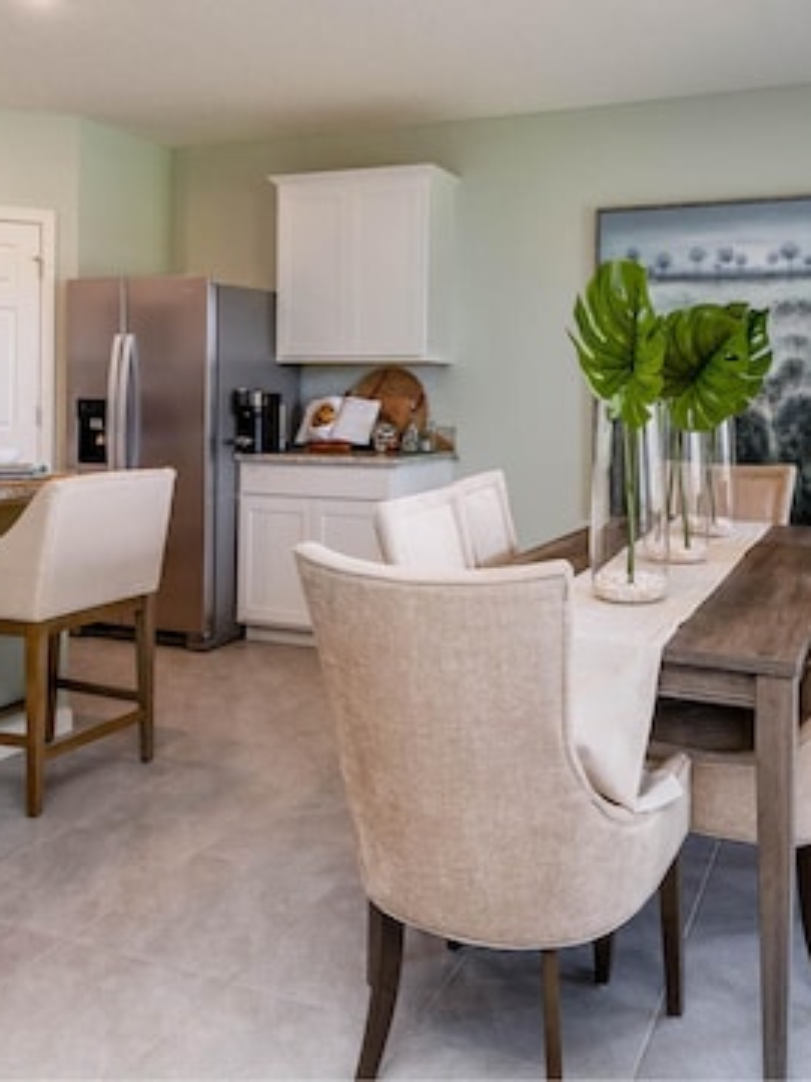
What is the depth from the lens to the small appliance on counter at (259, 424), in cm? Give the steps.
Edge pixels: (259, 388), (259, 453)
Actual span across the view ≈ 32.4 cm
Apparent span = 453 - 388 = 65 px
Focal length ≈ 1010 px
Distance = focal length × actual span / apparent span = 1010 × 32.4 / 65 = 503.4 cm
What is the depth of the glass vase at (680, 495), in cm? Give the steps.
Edge pixels: (693, 430), (677, 563)
Actual span across the view ≈ 33.7 cm
Apparent span = √((693 - 677)² + (563 - 430)²) = 134 px
Distance = focal length × actual span / apparent span = 1010 × 33.7 / 134 = 254.0 cm
